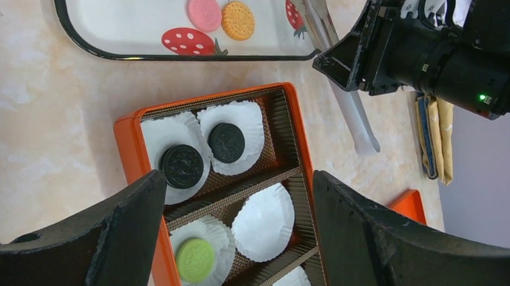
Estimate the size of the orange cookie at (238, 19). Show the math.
Actual size ≈ 4.9 cm
Edges: (238, 1), (238, 40)
Size in pixels = 40 − 1 = 39 px
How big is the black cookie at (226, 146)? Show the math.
Actual size ≈ 4.5 cm
Edges: (226, 123), (226, 162)
Size in pixels = 162 − 123 = 39 px
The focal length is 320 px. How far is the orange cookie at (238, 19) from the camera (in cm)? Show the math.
Distance = focal length × actual size ÷ size in pixels = 320 × 4.9 ÷ 39 = 40.2 cm
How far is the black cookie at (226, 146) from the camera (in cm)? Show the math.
Distance = focal length × actual size ÷ size in pixels = 320 × 4.5 ÷ 39 = 36.9 cm
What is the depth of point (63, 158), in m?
0.278
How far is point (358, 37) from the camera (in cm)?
34.7
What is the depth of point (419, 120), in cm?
68.2
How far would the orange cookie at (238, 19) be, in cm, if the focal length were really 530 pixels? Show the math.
Distance = focal length × actual size ÷ size in pixels = 530 × 4.9 ÷ 39 = 66.6 cm
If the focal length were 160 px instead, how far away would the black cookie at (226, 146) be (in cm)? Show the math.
Distance = focal length × actual size ÷ size in pixels = 160 × 4.5 ÷ 39 = 18.5 cm
